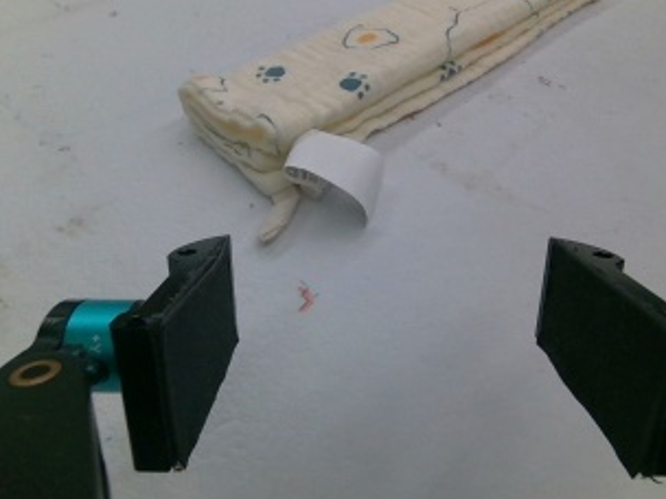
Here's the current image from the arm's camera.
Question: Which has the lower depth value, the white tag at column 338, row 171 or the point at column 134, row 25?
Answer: The white tag at column 338, row 171

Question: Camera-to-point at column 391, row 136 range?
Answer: About 236 mm

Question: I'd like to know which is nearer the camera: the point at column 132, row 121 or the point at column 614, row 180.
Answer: The point at column 614, row 180

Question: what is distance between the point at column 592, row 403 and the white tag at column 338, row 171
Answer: About 129 mm

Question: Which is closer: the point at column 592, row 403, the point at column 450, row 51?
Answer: The point at column 592, row 403

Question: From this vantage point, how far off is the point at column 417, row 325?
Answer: About 171 mm

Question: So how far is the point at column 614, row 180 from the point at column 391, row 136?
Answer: About 105 mm

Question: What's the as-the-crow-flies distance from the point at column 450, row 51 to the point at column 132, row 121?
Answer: About 170 mm

